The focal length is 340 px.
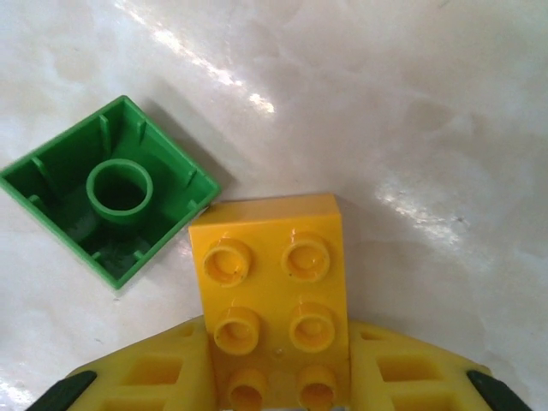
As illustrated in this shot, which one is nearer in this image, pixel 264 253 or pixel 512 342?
pixel 264 253

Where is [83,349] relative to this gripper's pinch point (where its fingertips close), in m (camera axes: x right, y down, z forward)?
(-0.064, 0.011, 0.017)

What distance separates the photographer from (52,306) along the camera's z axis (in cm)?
10.8

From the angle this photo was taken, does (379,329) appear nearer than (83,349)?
Yes

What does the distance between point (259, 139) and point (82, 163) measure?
1.68 inches

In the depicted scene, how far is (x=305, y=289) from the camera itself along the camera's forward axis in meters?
0.071

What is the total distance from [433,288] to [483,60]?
0.184 feet

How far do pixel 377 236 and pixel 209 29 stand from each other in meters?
0.066

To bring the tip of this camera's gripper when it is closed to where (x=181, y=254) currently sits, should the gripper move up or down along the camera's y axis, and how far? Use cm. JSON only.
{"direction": "up", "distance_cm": 2.2}

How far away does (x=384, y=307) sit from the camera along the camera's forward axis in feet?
0.302

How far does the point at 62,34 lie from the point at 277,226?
75 millimetres

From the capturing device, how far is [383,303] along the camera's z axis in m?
0.092

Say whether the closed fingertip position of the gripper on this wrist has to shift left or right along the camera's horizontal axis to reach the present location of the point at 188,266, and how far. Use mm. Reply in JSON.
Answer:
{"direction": "left", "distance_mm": 25}

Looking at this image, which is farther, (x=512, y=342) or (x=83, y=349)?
(x=83, y=349)

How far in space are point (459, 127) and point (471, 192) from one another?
0.016 meters

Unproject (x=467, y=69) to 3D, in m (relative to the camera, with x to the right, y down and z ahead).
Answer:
(0.043, -0.031, 0.075)

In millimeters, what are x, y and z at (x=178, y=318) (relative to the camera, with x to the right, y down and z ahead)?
(-29, 33, 102)

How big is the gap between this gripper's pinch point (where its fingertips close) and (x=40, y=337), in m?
0.082

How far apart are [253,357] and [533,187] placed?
0.252ft

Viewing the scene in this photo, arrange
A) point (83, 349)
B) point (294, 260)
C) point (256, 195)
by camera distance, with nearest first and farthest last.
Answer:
point (294, 260) → point (256, 195) → point (83, 349)

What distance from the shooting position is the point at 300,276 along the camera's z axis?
0.067 meters

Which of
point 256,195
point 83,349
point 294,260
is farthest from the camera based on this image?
point 83,349

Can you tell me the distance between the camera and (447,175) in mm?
81

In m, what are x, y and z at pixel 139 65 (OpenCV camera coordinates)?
(-0.034, -0.036, 0.085)

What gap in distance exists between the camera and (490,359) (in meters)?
0.092

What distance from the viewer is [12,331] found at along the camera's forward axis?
113mm

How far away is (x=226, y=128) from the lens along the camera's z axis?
0.086 m
